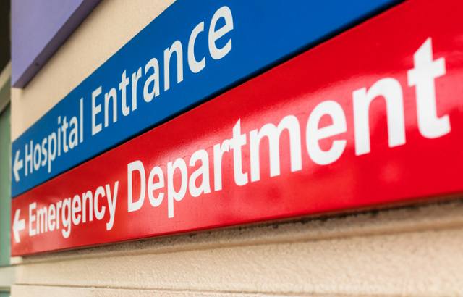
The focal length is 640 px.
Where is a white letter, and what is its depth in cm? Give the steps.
Position in the image: (427, 91)
Edge pixels: (426, 39), (432, 137)
Apparent span = sqrt((432 - 426)^2 + (137 - 39)^2) = 98 px
Actual span: about 12.0 cm
Distance from the camera = focal length * actual span / apparent span = 640 * 12.0 / 98 = 78.4 cm
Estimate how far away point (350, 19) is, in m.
0.843
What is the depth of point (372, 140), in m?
0.813
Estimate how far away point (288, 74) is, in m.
0.904
